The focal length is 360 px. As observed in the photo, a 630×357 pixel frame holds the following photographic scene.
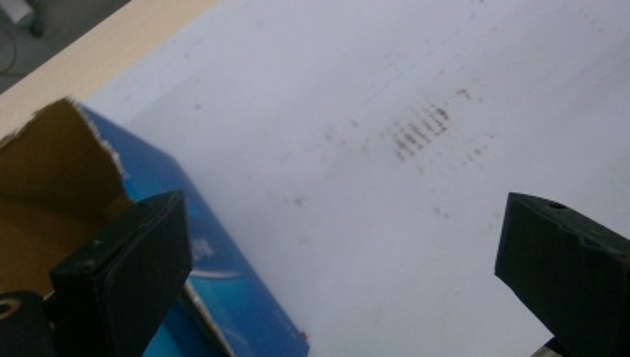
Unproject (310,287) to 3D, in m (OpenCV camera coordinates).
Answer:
(-0.005, 0.109, 0.358)

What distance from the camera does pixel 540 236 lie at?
0.080 m

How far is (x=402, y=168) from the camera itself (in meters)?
0.380

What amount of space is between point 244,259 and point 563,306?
0.317 meters

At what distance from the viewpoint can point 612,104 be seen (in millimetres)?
389

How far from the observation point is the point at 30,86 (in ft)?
1.352

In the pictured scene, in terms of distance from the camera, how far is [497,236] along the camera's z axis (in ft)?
1.195

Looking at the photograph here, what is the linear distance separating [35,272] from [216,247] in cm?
12.8

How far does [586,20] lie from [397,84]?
228 mm

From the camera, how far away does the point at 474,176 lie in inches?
14.84

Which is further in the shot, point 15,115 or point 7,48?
point 7,48

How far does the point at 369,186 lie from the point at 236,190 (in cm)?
14.1

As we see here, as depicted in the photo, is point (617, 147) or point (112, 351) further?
point (617, 147)

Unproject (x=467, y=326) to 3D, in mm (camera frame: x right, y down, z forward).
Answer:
(149, 145, 348)

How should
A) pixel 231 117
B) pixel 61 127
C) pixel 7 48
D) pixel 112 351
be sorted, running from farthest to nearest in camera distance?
pixel 7 48 > pixel 231 117 > pixel 61 127 > pixel 112 351

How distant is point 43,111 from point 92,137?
0.051 meters

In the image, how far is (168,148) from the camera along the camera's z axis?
1.280ft

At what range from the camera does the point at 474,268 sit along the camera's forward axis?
0.359 metres

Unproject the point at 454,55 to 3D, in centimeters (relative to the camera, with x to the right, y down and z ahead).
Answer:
(15.7, -13.9, 40.5)

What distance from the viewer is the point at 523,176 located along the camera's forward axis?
376 mm

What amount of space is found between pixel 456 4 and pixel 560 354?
38.5 cm

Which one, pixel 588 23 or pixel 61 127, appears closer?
pixel 61 127

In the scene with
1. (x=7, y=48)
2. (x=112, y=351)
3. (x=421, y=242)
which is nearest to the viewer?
(x=112, y=351)
